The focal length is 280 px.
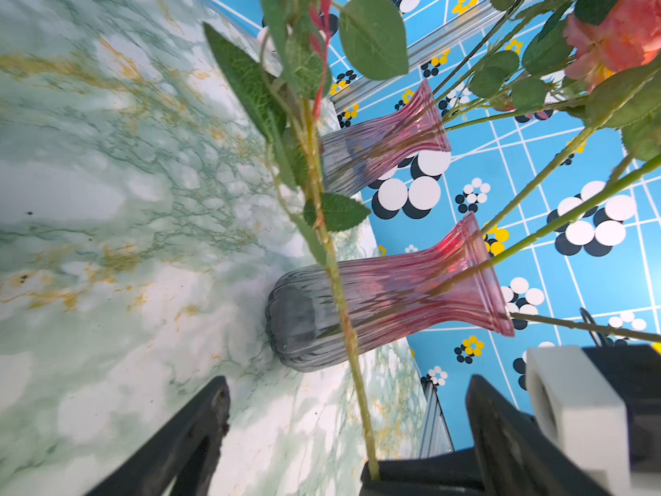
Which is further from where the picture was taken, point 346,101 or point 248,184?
point 346,101

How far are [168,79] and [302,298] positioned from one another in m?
0.24

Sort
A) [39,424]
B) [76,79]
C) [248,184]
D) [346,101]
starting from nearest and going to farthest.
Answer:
[39,424] → [76,79] → [248,184] → [346,101]

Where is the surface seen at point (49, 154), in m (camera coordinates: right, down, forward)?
(-0.176, -0.055, 0.180)

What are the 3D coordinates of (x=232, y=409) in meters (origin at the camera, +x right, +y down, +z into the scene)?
(-0.079, 0.124, 0.239)

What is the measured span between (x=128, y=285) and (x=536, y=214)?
2.327 feet

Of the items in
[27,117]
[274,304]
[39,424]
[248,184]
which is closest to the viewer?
[39,424]

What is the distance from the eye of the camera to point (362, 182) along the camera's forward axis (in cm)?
43.3

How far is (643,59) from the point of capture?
19.0 centimetres

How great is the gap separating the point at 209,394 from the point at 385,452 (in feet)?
1.45

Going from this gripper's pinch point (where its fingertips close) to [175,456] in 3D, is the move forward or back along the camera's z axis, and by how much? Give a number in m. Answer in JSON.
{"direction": "back", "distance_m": 0.026}

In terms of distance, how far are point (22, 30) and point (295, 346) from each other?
0.30 metres

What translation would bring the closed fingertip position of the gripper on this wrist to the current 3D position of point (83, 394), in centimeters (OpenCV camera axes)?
(-14.2, 3.0, 6.7)

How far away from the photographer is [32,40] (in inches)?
7.36

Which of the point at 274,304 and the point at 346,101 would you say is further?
the point at 346,101

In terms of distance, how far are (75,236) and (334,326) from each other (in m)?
0.20

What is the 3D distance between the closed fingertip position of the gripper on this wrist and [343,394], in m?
0.32

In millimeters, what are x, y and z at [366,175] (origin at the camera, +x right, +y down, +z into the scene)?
(57, -106, 423)

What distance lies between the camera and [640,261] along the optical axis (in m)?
0.51

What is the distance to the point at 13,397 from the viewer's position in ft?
0.47

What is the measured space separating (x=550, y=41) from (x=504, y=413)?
0.977 ft

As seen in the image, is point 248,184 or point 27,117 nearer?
point 27,117

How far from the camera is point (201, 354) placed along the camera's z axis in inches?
9.01

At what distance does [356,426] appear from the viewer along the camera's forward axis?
38.5cm

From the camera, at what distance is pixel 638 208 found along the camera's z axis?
1.665ft

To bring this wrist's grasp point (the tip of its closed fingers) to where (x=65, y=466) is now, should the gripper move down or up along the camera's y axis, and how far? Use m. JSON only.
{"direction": "down", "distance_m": 0.058}

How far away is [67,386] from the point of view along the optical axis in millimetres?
161
